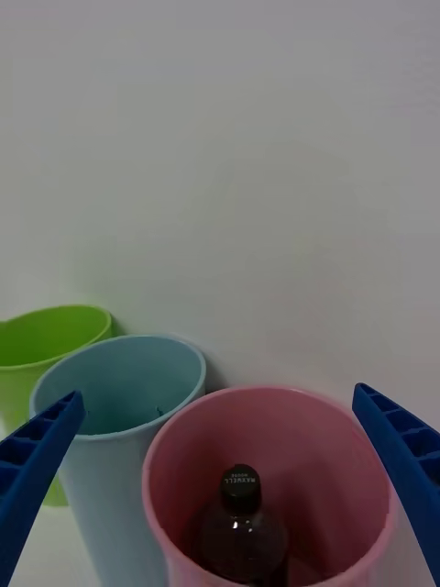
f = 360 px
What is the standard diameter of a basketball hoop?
A standard basketball hoop has an inside diameter of about 18 inches, or roughly 46 centimetres.
I'd like the distance from the camera to the point at (113, 94).
roughly 35.3 cm
Is the point seen at (240, 526) more distant from the camera than 10 cm?
yep
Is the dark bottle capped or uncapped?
The dark bottle is capped.
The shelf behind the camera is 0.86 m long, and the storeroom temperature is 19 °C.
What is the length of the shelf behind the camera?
0.86 m
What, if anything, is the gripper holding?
The gripper is not holding anything.
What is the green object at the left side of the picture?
An open-topped cup or bin
